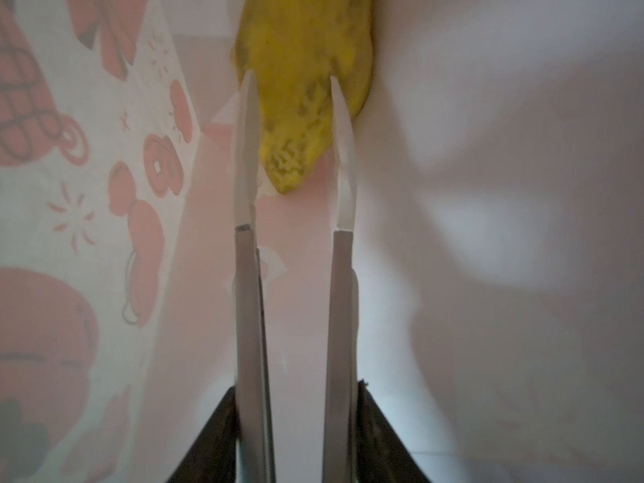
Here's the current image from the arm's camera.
* **point (347,404) distance to camera:** 8.0 centimetres
* **depth at point (334,444):** 7.6 centimetres
* **point (364,446) depth from viewpoint:** 7.6 centimetres
